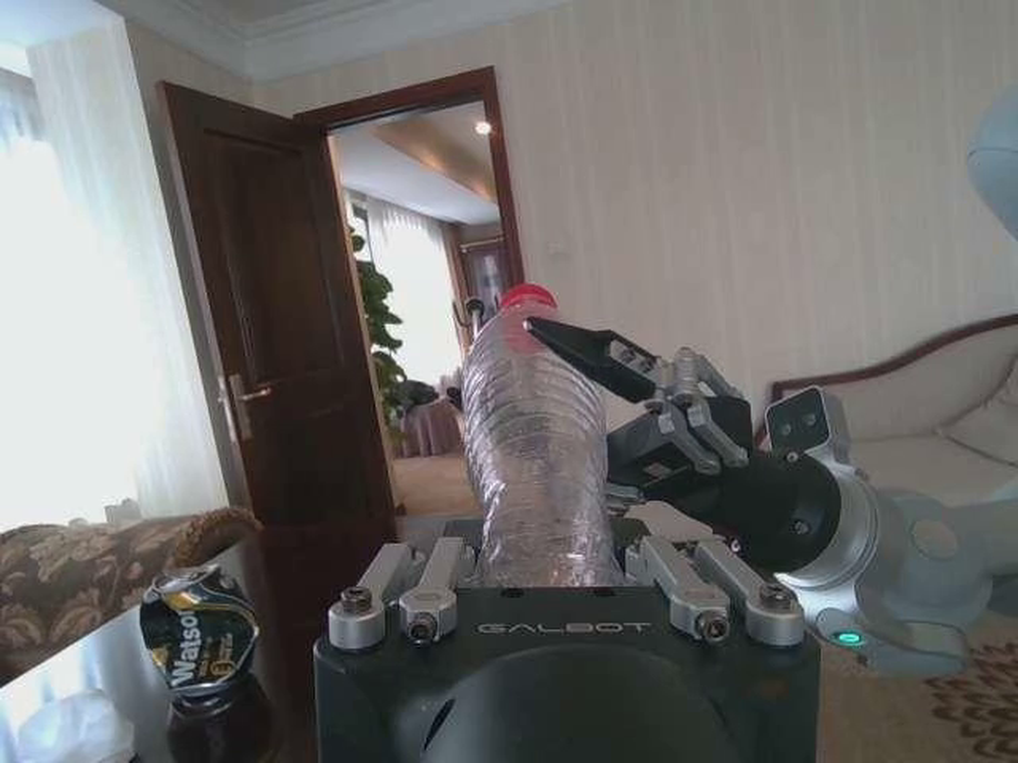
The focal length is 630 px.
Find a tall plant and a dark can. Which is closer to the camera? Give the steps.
Tall plant: pixel (376, 286), depth ≈ 327.3 cm
Dark can: pixel (199, 627), depth ≈ 52.2 cm
Compare the depths: 52.2 < 327.3
Closer: dark can
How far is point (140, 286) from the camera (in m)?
2.207
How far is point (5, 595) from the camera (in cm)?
131.6
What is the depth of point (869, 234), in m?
2.299
